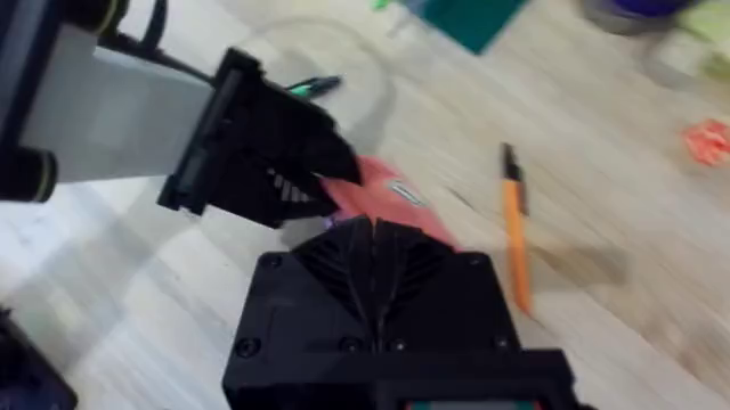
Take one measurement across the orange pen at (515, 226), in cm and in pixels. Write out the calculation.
Physical size ~ 14.1 cm
Endpoints: (511, 145), (521, 309)
Apparent size = sqrt((521 - 511)**2 + (309 - 145)**2) = 164 px
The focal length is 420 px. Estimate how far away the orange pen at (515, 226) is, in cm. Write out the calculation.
Depth = focal length * physical size / apparent size = 420 * 14.1 / 164 = 36.1 cm
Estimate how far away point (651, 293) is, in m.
0.341
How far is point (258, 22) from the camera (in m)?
0.426
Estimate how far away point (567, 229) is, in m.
0.356
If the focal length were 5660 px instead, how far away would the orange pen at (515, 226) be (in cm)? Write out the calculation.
Depth = focal length * physical size / apparent size = 5660 * 14.1 / 164 = 486.6 cm
